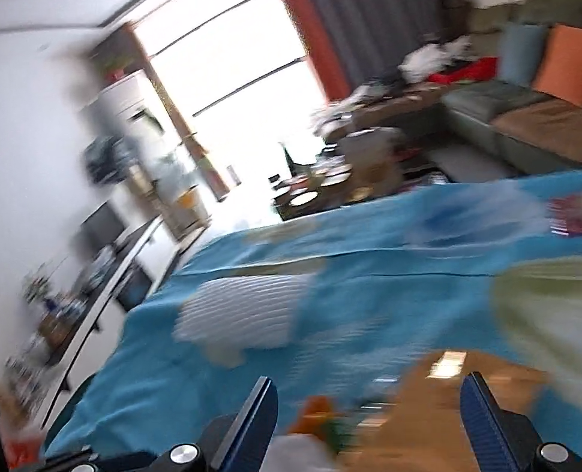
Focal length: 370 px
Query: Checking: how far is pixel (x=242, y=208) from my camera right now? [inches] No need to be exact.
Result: 128 in
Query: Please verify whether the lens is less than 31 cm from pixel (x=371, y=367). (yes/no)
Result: yes
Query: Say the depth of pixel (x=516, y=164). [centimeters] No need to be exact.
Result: 130 cm
